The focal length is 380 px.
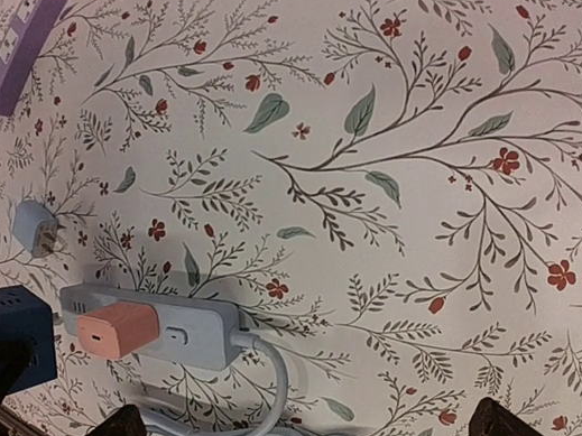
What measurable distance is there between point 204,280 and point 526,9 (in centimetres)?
28.3

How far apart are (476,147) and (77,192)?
320 mm

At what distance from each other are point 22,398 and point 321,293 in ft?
1.509

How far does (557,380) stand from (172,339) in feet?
0.849

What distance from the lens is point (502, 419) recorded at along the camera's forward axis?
0.242 ft

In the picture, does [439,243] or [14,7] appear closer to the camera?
[439,243]

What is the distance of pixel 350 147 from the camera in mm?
226

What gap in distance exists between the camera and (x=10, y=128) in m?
0.354

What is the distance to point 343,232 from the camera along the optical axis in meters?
0.230

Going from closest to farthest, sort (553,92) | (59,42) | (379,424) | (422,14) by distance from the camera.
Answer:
1. (553,92)
2. (422,14)
3. (379,424)
4. (59,42)

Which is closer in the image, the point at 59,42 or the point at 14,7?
the point at 59,42

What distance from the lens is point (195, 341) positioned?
0.790 feet

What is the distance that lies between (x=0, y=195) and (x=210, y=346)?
34.2 cm

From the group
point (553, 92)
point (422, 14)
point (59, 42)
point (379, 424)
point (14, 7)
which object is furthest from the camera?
point (14, 7)

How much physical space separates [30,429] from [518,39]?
0.682m

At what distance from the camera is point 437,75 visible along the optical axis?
0.204 meters

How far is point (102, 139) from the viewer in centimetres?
29.6

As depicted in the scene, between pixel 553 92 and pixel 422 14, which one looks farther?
pixel 422 14

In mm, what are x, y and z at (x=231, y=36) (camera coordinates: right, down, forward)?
(-42, -128, 248)

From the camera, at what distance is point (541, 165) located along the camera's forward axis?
0.187 meters

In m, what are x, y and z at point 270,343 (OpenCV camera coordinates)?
(-0.014, 0.086, 0.252)

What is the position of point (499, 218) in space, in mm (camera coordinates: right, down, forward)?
(119, -1, 197)

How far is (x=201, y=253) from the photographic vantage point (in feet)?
0.875
